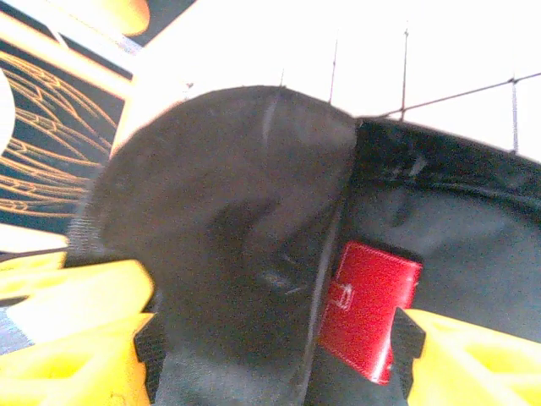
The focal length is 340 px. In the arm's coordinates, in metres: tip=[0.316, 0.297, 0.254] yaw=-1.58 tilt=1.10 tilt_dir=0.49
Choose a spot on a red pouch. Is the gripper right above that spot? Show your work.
Red pouch: pixel (374, 282)
Going straight down, the gripper lands at: (496, 346)
Error right in the picture ≈ -0.077 m
Error up in the picture ≈ 0.056 m
Picture right, in the arm's axes = (cos(yaw), sin(yaw)) = (cos(-1.58), sin(-1.58)) = (-0.009, -1.000)
Picture up, in the arm's axes = (-sin(yaw), cos(yaw)) = (1.000, -0.009)
Move = error right × picture right + error up × picture up = -0.077 × (-0.009, -1.000) + 0.056 × (1.000, -0.009) = (0.057, 0.076) m
Target = tip + move = (0.316, 0.297) + (0.057, 0.076) = (0.373, 0.373) m
Length of the move = √(0.057² + 0.076²) = 0.095 m
Lined up (within 0.02 m)? 0.095 ≥ 0.02, so no
